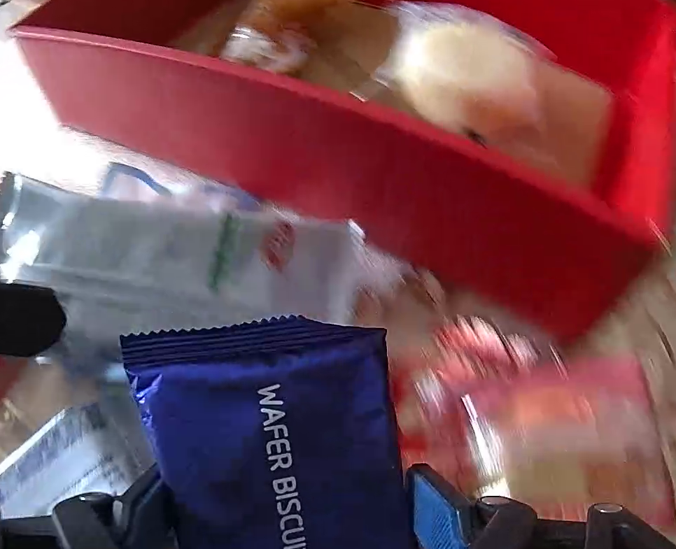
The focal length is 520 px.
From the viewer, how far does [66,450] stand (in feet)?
0.47

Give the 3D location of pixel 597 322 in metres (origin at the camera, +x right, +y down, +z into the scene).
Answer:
(0.086, 0.013, 0.157)

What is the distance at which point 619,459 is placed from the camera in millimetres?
131

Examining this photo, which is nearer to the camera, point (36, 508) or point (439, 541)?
point (439, 541)

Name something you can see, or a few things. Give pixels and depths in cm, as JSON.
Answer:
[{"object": "dark blue wafer biscuit packet", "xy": [280, 446], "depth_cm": 11.5}, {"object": "pink packet", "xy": [567, 418], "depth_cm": 14.1}]

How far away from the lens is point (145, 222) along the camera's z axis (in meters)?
0.16

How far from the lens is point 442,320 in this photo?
184 mm

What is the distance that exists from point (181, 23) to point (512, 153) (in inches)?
8.38

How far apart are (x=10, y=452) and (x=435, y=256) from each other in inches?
6.85

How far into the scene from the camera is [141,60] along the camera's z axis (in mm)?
173

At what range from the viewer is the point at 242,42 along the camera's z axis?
8.66 inches

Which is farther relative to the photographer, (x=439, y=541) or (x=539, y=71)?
(x=539, y=71)

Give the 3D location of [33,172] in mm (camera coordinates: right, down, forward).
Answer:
(-153, -57, 231)

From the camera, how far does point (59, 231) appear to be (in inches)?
6.11

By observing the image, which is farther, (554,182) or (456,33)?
(456,33)

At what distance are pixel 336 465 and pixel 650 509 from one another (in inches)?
3.84

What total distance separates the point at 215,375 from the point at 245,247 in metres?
0.06

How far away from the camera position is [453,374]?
0.17 meters
